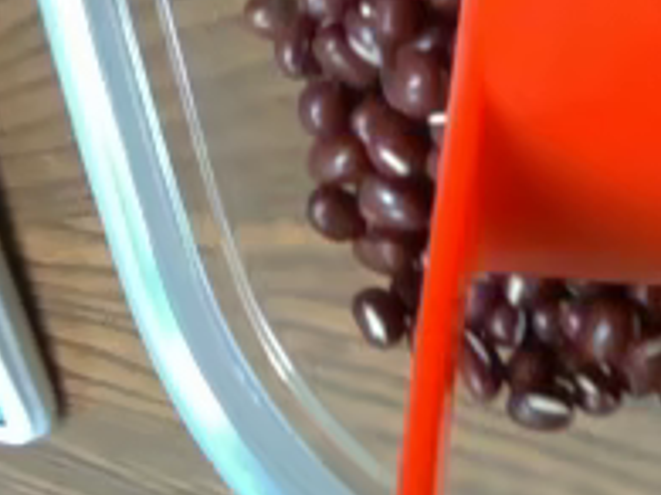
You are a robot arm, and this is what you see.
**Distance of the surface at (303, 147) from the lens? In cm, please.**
It's roughly 21.2 cm from the lens.

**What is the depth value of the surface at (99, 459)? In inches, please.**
Roughly 12.5 in.

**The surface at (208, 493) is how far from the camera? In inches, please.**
Its depth is about 11.1 in.

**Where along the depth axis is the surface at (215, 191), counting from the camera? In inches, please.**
Its depth is about 9.4 in.

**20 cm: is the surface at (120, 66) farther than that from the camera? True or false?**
false

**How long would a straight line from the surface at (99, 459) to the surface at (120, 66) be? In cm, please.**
Close to 21.6 cm.

